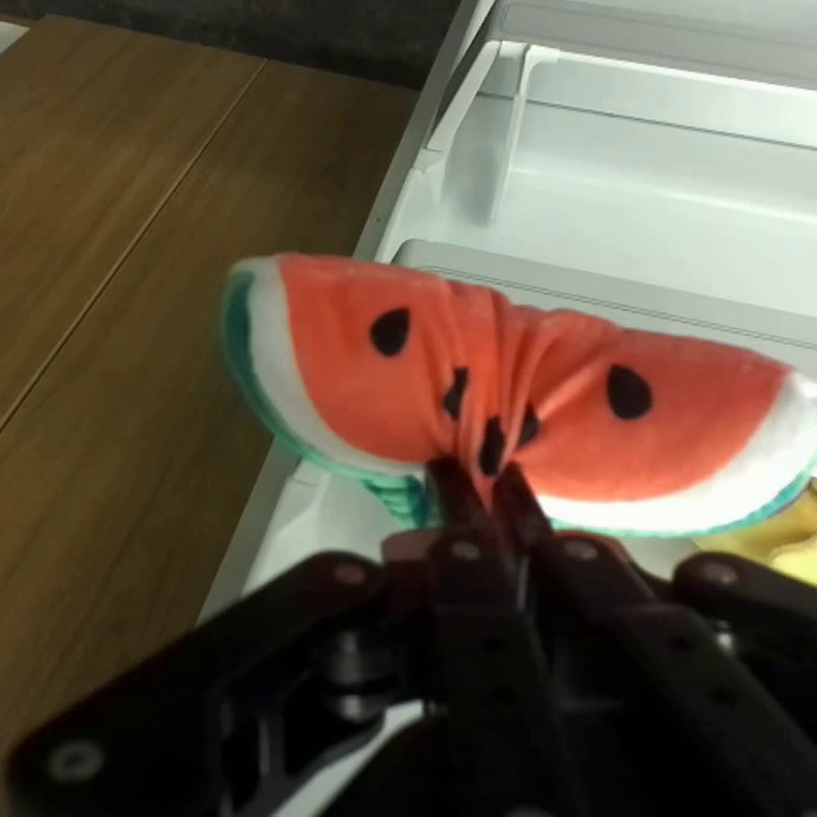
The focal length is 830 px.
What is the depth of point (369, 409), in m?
0.164
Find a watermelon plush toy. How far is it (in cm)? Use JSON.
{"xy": [369, 362], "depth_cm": 16.5}
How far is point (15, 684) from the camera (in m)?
0.562
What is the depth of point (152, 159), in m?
0.991
